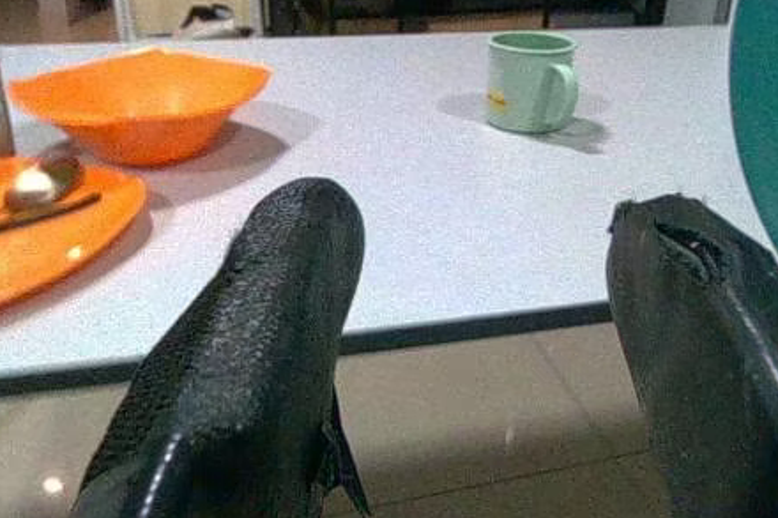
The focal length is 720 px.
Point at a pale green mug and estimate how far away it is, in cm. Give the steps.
Pixel: (533, 78)
Opposite edges: (488, 83), (577, 83)
Size in pixels = 577 - 488 = 89 px
Real size ≈ 7.9 cm
Distance from the camera = focal length × real size / size in pixels = 720 × 7.9 / 89 = 63.9 cm
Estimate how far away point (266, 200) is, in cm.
9.3
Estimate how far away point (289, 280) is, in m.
0.070
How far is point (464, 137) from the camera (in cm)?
63.7
